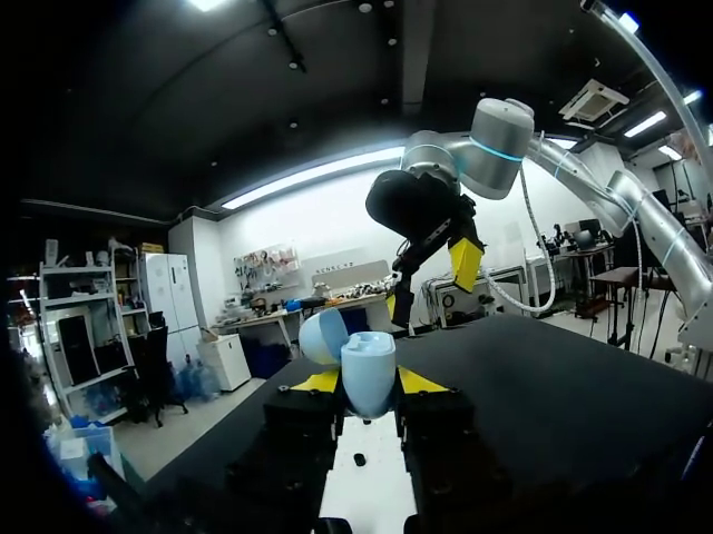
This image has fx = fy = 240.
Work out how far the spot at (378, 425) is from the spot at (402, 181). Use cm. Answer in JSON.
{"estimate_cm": 29.9}
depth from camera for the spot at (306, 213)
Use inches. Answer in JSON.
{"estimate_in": 129.1}
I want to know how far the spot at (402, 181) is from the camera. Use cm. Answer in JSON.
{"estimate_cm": 24.9}
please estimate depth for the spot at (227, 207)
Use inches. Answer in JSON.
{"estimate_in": 117.4}
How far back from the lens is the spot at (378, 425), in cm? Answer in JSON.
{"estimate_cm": 26.1}
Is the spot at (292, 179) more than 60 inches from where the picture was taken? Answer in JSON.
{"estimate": true}
